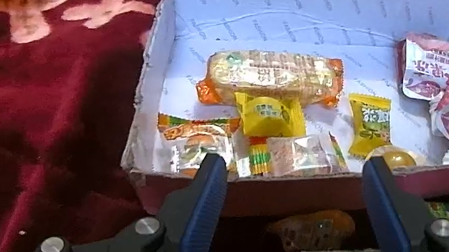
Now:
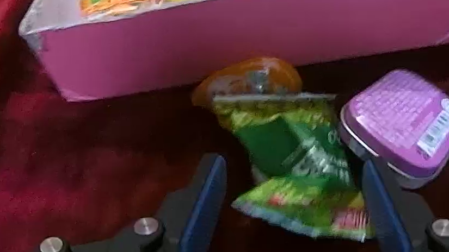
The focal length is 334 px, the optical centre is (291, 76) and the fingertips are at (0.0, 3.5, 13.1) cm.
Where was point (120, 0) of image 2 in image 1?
[201, 130]
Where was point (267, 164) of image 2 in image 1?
out of view
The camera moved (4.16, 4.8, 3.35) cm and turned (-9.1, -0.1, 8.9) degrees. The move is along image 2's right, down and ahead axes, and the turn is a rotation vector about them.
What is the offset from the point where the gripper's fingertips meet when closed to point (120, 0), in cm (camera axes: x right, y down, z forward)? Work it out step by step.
Match in image 1: (201, 130)
Lens distortion: too large to triangulate
Depth by eye: about 15.3 cm
Right of the camera: about -8.9 cm
Down from the camera: about -3.9 cm
Offset = (right, down, depth) - fingertips = (-8.9, -3.9, 15.3) - (0.0, 3.5, 13.1) = (-8.9, -7.4, 2.2) cm
If I closed now, would that point be between the fingertips? no
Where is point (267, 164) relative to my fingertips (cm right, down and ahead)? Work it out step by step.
Match in image 1: out of view, so can't triangulate
Depth by eye: about 11.4 cm
Right of the camera = (x - centre x) * depth / focal length = (267 - 291) * 11.4 / 334 = -0.8 cm
Down from the camera = (y - centre y) * depth / focal length = (164 - 76) * 11.4 / 334 = 3.0 cm
Offset = (right, down, depth) - fingertips = (-0.8, 3.0, 11.4) - (0.0, 3.5, 13.1) = (-0.8, -0.5, -1.7) cm
If I closed now, would that point be between the fingertips? yes
